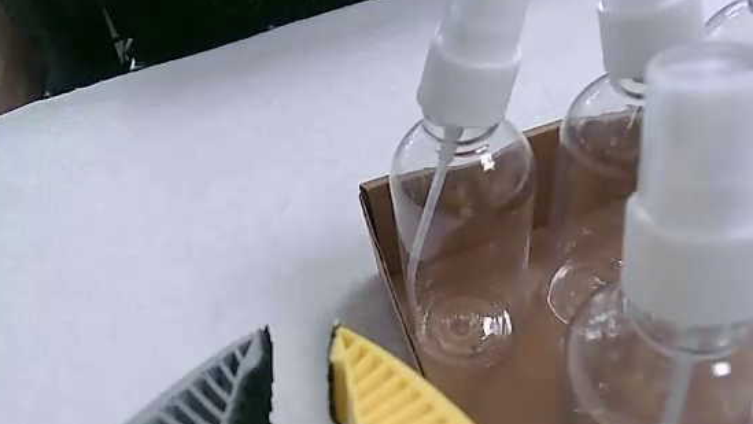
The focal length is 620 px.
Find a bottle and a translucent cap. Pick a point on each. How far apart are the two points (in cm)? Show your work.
Bottle: pixel (461, 173), depth ≈ 15.8 cm
Translucent cap: pixel (471, 67), depth ≈ 14.0 cm
Offset in the image plane ≈ 2.2 cm
Depth offset = 15.8 − 14.0 = 1.8 cm
Straight-line distance = √(offset in the image plane² + depth offset²) = √(2.2² + 1.8²) = 2.8 cm
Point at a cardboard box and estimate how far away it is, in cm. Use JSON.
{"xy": [513, 399], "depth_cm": 21.7}
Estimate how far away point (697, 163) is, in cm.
8.4
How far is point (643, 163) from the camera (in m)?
0.094
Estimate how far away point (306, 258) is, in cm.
27.7
